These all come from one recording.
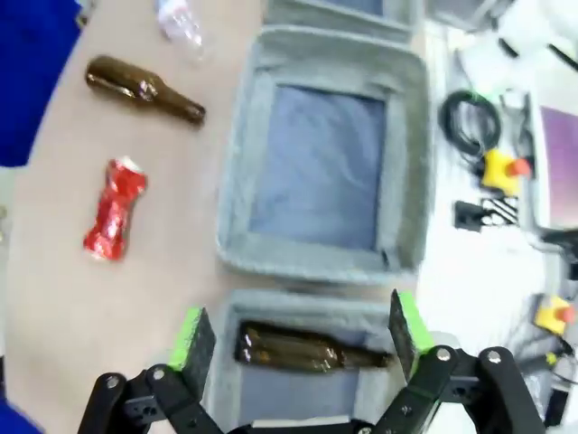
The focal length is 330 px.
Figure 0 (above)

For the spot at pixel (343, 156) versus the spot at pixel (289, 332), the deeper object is the spot at pixel (343, 156).
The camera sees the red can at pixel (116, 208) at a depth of 35 cm.
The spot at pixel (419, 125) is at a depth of 37 cm.
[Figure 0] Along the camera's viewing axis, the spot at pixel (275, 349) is 35 cm out.
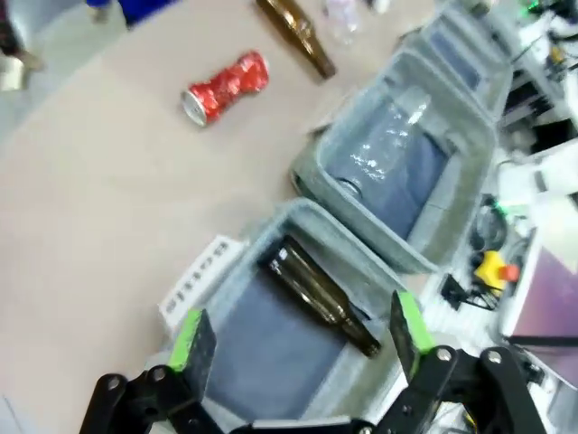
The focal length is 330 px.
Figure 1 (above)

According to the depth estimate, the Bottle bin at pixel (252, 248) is 32 cm from the camera.
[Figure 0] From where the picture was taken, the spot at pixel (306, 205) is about 41 cm away.
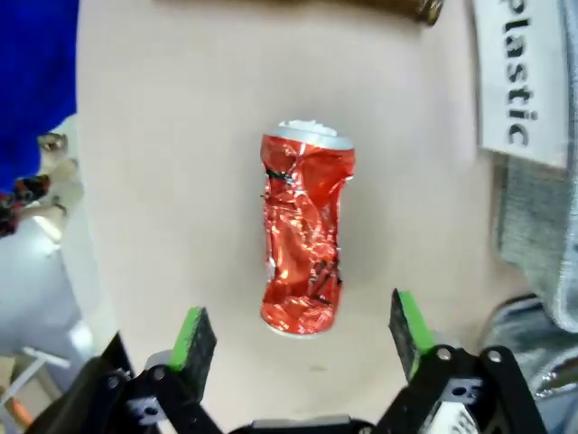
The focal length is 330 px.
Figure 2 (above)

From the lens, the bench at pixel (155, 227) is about 24 cm away.
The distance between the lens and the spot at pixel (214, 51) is 20 cm.
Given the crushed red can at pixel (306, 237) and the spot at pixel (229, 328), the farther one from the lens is the spot at pixel (229, 328).
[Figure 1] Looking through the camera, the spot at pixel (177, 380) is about 9 cm away.
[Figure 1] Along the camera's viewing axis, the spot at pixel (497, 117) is 52 cm out.
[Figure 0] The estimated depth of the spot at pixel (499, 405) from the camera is 7 cm.
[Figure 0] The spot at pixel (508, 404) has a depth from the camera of 7 cm.
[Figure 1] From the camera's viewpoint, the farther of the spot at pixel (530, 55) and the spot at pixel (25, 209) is the spot at pixel (530, 55).
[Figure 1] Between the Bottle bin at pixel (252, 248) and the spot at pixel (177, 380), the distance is 23 cm.
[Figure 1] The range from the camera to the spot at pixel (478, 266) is 70 cm.
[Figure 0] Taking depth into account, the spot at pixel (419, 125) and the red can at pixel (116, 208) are 38 cm apart.
